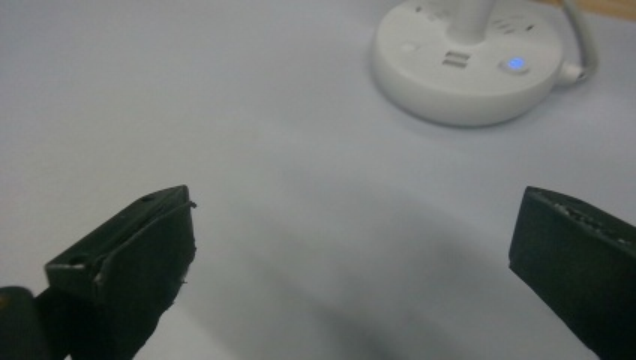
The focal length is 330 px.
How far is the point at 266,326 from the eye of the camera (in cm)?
14.9

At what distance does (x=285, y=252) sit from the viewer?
6.63 inches

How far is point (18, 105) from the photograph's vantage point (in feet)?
0.814

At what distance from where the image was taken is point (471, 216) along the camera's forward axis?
17.3 centimetres

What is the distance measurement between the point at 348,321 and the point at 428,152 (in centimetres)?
10.9

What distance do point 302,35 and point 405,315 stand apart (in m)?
0.230

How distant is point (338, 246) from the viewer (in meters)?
0.169

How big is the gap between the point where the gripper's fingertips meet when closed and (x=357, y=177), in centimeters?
8.1

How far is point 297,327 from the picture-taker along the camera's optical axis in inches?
5.82

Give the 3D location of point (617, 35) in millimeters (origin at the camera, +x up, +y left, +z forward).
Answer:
(111, -230, 250)

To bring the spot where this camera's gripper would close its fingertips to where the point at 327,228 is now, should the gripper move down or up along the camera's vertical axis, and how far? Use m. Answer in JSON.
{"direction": "down", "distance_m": 0.020}

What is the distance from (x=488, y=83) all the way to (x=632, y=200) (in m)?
0.097

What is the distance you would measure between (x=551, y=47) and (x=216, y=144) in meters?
0.219

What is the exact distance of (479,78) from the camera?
0.618ft

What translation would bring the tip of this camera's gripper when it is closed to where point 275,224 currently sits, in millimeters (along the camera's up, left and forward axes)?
(-18, 32, 65)

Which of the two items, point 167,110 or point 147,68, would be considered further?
point 147,68

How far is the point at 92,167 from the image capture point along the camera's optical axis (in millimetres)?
209

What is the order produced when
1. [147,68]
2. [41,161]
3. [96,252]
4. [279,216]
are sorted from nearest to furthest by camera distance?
[96,252]
[279,216]
[41,161]
[147,68]

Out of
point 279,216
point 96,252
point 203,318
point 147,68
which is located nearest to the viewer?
point 96,252

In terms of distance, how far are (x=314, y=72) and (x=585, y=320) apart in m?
0.218

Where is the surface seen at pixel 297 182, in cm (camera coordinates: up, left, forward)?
(-0.2, 1.2, 19.2)

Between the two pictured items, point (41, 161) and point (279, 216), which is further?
point (41, 161)

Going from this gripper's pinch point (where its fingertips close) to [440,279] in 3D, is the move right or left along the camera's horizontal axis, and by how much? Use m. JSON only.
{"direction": "right", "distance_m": 0.050}

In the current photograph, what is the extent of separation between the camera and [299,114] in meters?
0.223

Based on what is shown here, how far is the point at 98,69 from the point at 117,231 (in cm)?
26.9

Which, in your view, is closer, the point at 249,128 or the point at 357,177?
the point at 357,177

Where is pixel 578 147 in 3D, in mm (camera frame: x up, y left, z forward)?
(19, -156, 194)
